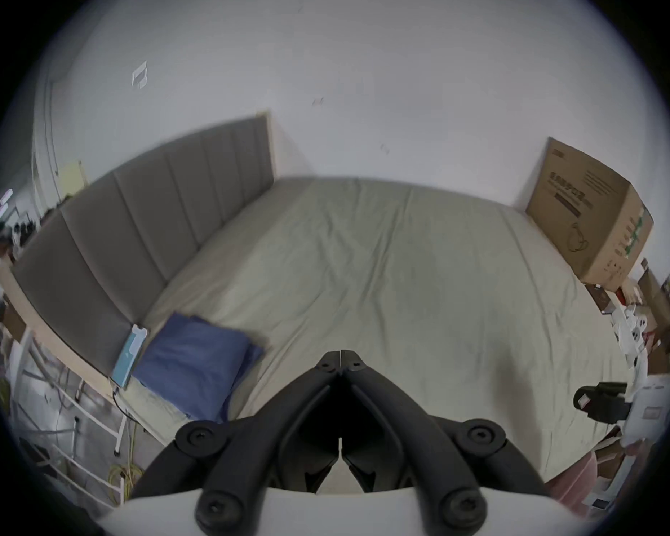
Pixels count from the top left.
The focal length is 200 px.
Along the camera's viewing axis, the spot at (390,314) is 15.4 in out.
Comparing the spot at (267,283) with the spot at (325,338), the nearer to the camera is the spot at (325,338).
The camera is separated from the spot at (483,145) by 28.2 in.
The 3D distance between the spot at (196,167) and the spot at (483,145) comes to 47.8 in.
